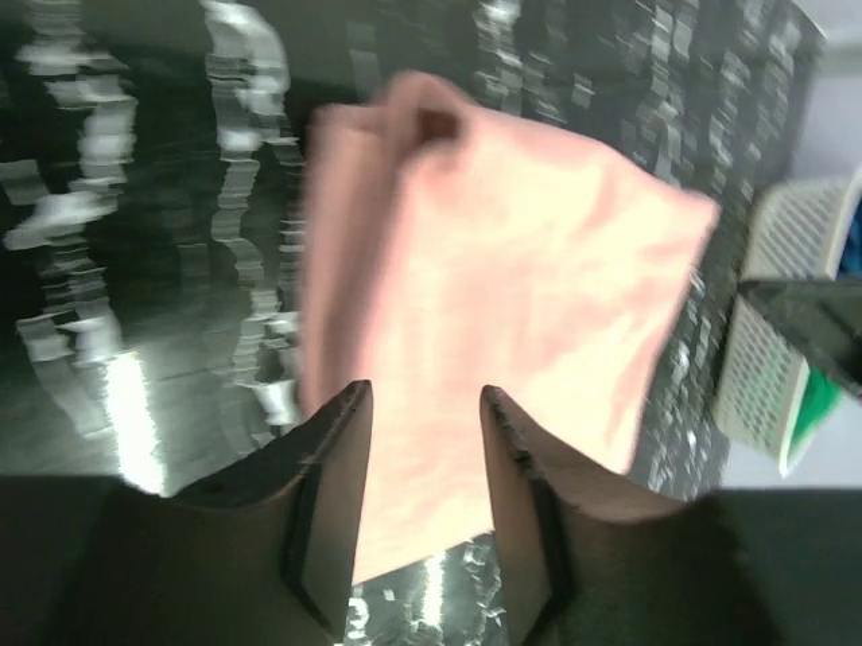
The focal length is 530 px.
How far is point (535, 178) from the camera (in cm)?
22.2
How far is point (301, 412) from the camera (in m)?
0.221
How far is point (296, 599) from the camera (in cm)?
7.0
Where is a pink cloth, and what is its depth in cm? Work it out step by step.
Pixel: (489, 248)
Edge pixels: (374, 575), (531, 123)
Span in the image = sqrt((531 - 374)^2 + (575 - 123)^2) = 478 px
Actual span: about 21.4 cm
Distance from the camera = focal length * actual span / span in the image = 530 * 21.4 / 478 = 23.7 cm
